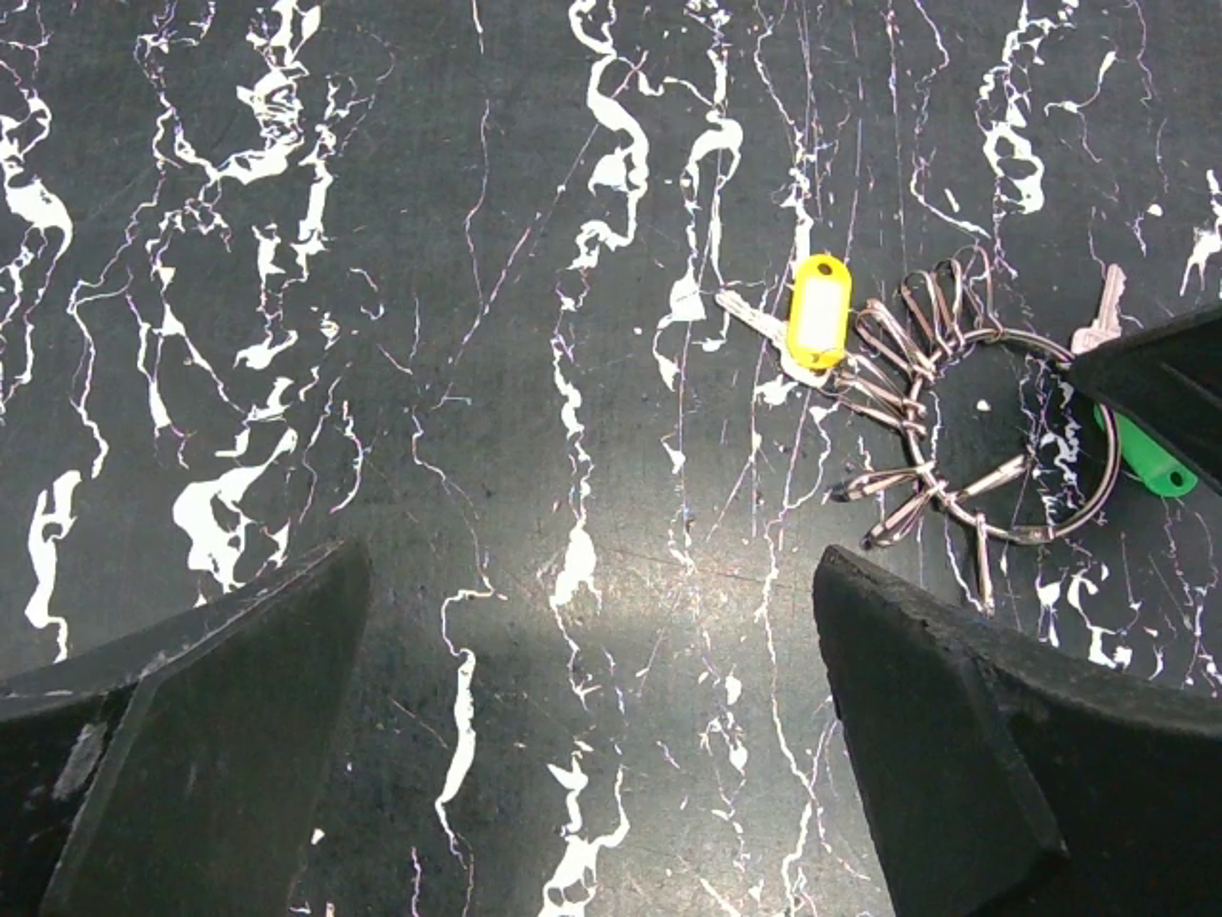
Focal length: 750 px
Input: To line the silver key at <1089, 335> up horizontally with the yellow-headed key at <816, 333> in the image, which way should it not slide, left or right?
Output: Right
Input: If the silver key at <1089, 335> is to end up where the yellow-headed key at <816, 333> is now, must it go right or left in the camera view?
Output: Left
